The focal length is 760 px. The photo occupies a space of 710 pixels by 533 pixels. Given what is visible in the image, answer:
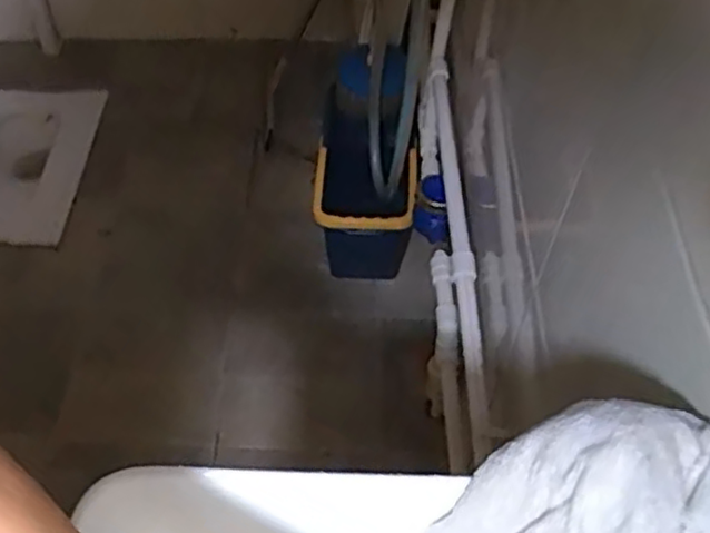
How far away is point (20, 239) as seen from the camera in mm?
1664

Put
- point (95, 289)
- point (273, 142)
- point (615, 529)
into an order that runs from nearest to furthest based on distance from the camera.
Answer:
point (615, 529) < point (95, 289) < point (273, 142)

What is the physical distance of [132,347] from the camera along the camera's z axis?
1.59 metres

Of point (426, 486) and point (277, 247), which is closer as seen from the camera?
point (426, 486)

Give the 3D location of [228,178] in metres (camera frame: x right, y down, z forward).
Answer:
(-0.315, -0.216, 1.887)

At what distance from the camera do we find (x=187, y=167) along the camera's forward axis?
6.206ft

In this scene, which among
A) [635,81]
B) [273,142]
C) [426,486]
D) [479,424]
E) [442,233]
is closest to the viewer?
[426,486]

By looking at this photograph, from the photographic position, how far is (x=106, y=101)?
1.88 metres

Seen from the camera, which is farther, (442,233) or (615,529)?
(442,233)

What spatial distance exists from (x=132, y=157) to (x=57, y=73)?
0.29m

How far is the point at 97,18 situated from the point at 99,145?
31.3 cm

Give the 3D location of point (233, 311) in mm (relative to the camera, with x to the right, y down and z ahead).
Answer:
(-267, 97, 1646)

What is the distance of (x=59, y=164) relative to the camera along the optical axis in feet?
5.92

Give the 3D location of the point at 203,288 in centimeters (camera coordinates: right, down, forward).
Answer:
(-34.4, 5.1, 170.0)

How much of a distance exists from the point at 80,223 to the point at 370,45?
76.8 centimetres

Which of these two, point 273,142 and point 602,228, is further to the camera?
point 273,142

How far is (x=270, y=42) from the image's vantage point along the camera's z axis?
6.062 ft

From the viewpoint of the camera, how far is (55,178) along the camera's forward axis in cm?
178.7

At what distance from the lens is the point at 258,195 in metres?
1.86

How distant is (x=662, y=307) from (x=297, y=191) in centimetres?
82.7

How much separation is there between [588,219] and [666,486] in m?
1.12

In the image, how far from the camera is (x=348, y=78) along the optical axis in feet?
5.65

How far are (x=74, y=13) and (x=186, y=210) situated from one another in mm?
567
